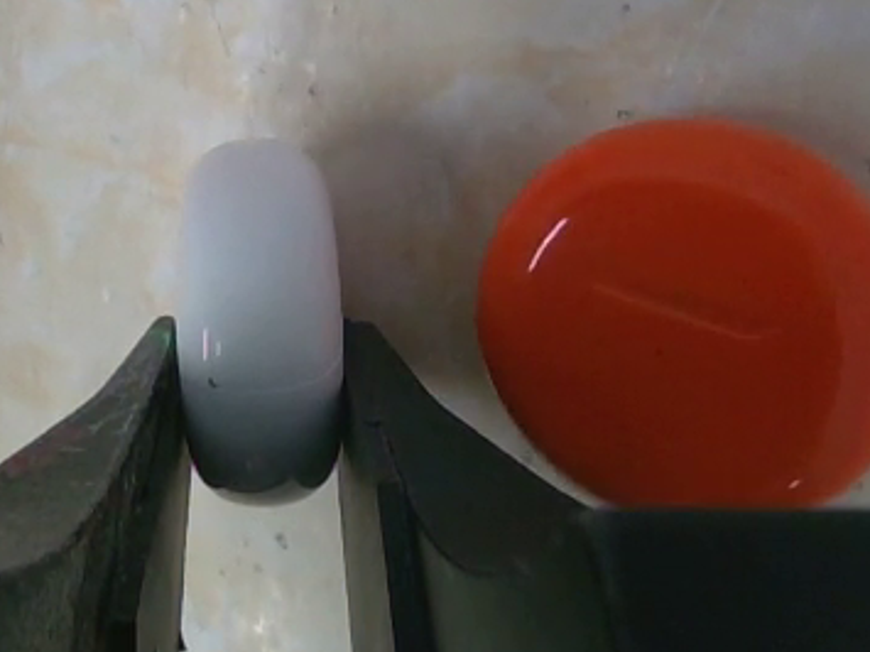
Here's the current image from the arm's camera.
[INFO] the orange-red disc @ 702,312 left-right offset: Right 47 millimeters.
